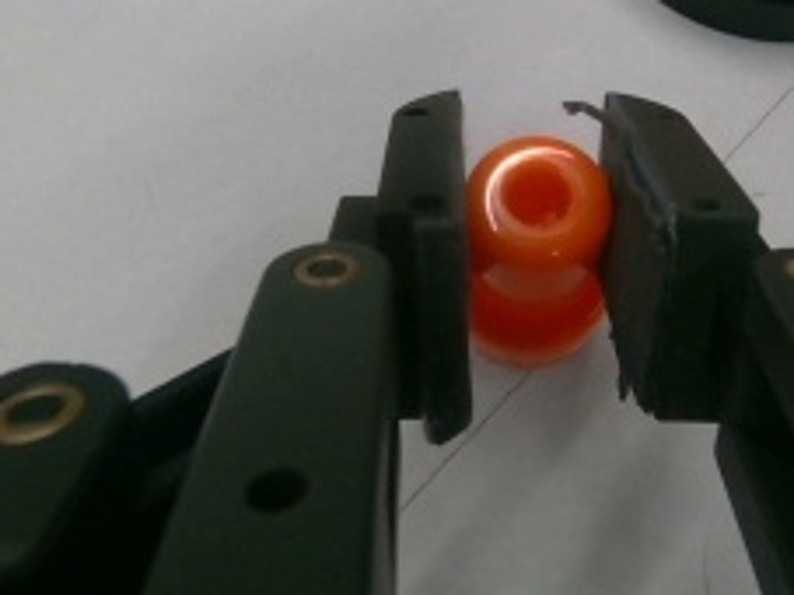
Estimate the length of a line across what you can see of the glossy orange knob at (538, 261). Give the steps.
Real size ≈ 3.3 cm
Edges: (538, 138), (538, 365)
Size in the image = 365 - 138 = 227 px
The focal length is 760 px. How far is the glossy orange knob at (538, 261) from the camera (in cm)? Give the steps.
Distance = focal length · real size / size in the image = 760 · 3.3 / 227 = 11.0 cm
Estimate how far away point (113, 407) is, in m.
0.061
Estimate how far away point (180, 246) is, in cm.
13.3
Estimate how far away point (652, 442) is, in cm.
11.5
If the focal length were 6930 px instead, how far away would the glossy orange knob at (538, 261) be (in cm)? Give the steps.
Distance = focal length · real size / size in the image = 6930 · 3.3 / 227 = 100.7 cm
